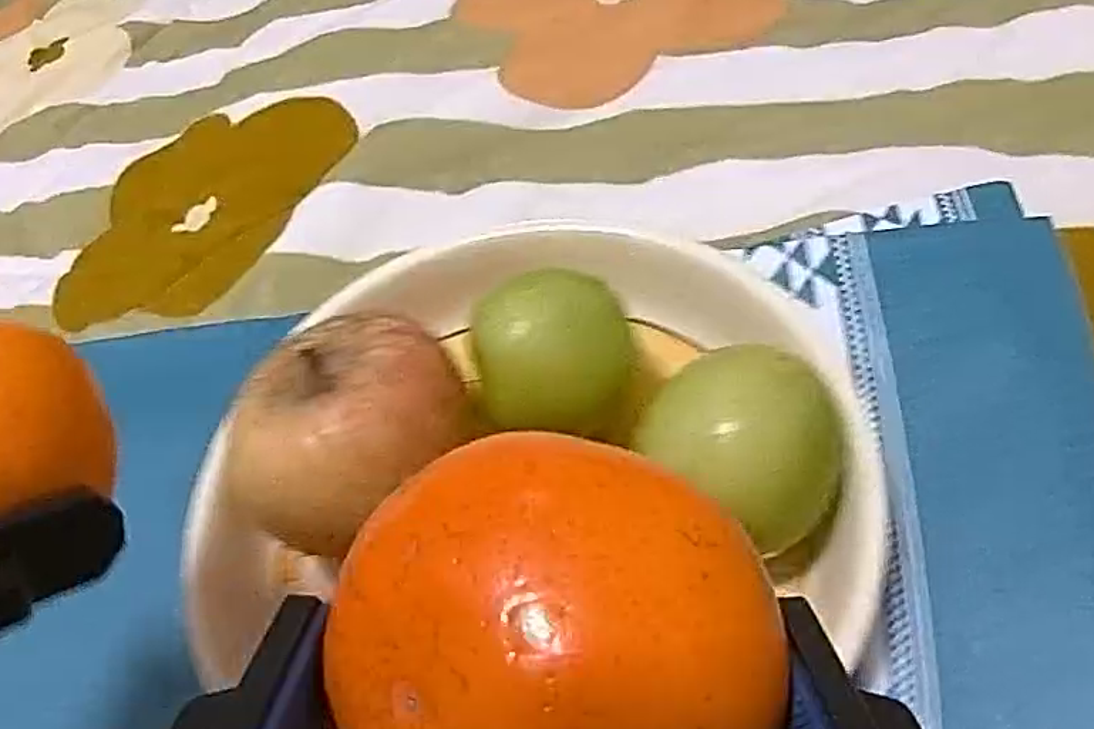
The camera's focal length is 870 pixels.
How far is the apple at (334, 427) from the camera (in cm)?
23.9
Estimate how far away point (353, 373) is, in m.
0.223
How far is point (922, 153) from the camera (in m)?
0.541
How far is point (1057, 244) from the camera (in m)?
0.269
